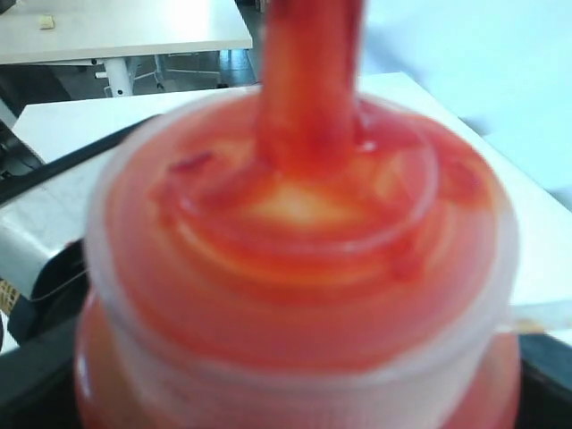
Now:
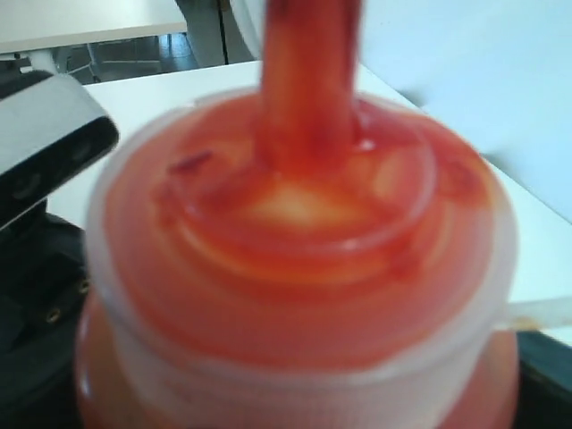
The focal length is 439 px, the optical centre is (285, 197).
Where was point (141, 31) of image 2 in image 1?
[207, 46]
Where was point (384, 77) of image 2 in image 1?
[445, 103]
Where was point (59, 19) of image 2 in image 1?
[133, 30]
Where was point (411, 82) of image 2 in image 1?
[473, 111]
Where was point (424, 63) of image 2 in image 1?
[488, 93]
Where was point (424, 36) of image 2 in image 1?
[490, 65]
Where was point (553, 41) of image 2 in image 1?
out of view
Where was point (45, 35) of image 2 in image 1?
[119, 44]
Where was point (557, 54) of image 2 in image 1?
out of view
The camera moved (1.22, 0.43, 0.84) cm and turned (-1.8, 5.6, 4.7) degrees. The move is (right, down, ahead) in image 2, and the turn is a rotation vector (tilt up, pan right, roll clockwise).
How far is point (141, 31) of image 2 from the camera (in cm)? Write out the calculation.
In image 1: (207, 46)
Lens distortion: small
Without the rotation = (207, 46) rotated by (1.8, -5.6, -4.7) degrees = (147, 36)
Shift in x = 147 - 141 = 6 px, too small to triangulate
Estimated depth ≈ 111.1 cm
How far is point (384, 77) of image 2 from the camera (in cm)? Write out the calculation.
In image 1: (445, 103)
Lens distortion: small
Without the rotation = (445, 103) rotated by (1.8, -5.6, -4.7) degrees = (390, 81)
Shift in x = 390 - 384 = 6 px, too small to triangulate
Estimated depth ≈ 76.7 cm
